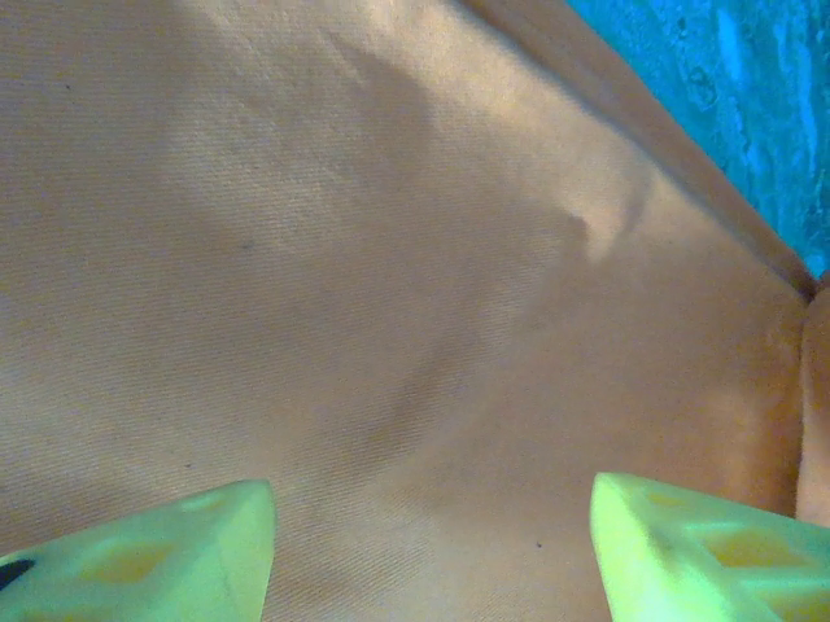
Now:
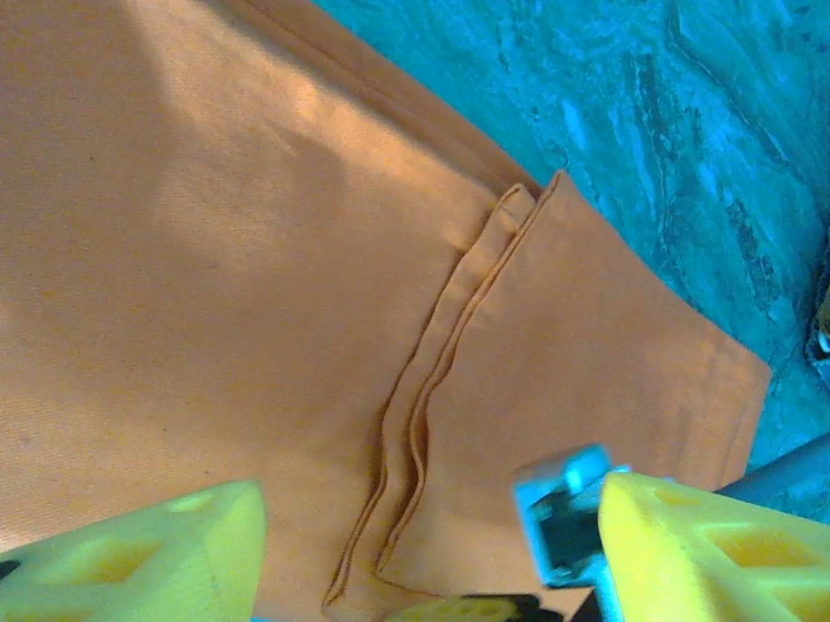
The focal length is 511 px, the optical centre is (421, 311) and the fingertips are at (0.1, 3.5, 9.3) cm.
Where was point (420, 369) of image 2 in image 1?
[518, 380]
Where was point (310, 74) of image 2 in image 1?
out of view
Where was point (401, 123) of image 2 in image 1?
[515, 37]
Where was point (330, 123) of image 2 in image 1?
[414, 36]
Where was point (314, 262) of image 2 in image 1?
[385, 238]
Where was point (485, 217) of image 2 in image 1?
[616, 174]
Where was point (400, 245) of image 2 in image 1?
[500, 214]
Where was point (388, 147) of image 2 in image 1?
[495, 73]
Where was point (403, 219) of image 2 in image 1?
[508, 178]
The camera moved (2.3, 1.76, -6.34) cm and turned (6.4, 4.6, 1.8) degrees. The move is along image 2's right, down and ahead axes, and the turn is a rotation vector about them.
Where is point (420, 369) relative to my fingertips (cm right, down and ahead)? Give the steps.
In image 1: (518, 380)
Lens distortion: small
Without the rotation = (518, 380) rotated by (-6.4, -4.6, -1.8) degrees = (481, 436)
Disparity in y = 436 − 369 = 67 px
Pixels from centre = 436 − 311 = 125 px
Depth = (focal length × move down − pixels from centre × move ahead) ÷ disparity = (511 × 1.76 − 125 × (-6.34)) ÷ 67 = (899.36 − (-792.5)) ÷ 67 = 1691.86 ÷ 67 = 25.3 cm
Right of the camera = (x − centre x) × depth ÷ focal length = (420 − 421) × 25.3 ÷ 511 = 0.0 cm
Down from the camera = (y − centre y) × depth ÷ focal length = (369 − 311) × 25.3 ÷ 511 = 2.9 cm
From the fingertips = (right, down, depth) − fingertips = (0.0, 2.9, 25.3) − (0.1, 3.5, 9.3) = (-0.1, -0.6, 16.0) cm
Would the fingertips close on that exact spot? no
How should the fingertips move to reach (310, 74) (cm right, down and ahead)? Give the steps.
In image 1: out of view, so can't triangulate
Estimated depth ≈ 21.8 cm
Right of the camera = (x − centre x) × depth ÷ focal length = (310 − 421) × 21.8 ÷ 511 = -4.7 cm
Down from the camera = (y − centre y) × depth ÷ focal length = (74 − 311) × 21.8 ÷ 511 = -10.1 cm
From the fingertips = (right, down, depth) − fingertips = (-4.7, -10.1, 21.8) − (0.1, 3.5, 9.3) = (-4.8, -13.6, 12.5) cm
Would the fingertips close on that exact spot? no
